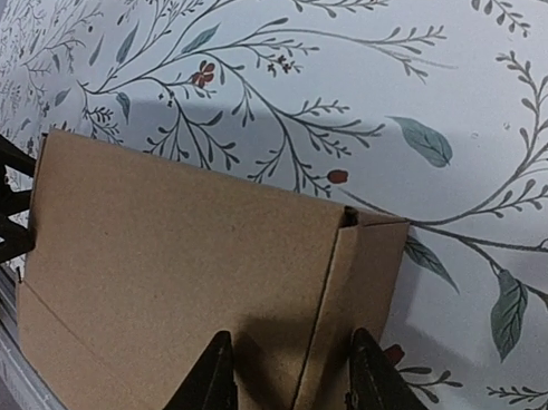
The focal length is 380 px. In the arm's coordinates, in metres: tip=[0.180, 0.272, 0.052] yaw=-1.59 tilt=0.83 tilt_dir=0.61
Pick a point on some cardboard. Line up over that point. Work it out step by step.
Cardboard: pixel (162, 253)
Spot straight below the gripper: (290, 346)
Error right in the picture ~ -0.043 m
Error up in the picture ~ 0.024 m
Picture right, in the arm's axes = (cos(yaw), sin(yaw)) = (cos(-1.59), sin(-1.59)) = (-0.019, -1.000)
Picture up, in the arm's axes = (-sin(yaw), cos(yaw)) = (1.000, -0.019)
Move = error right * picture right + error up * picture up = -0.043 * (-0.019, -1.000) + 0.024 * (1.000, -0.019) = (0.025, 0.043) m
Goal = tip + move = (0.180, 0.272) + (0.025, 0.043) = (0.205, 0.315) m
Length of the move = sqrt(0.025**2 + 0.043**2) = 0.050 m
Already lined up (within 0.02 m)? 0.050 >= 0.02, so no
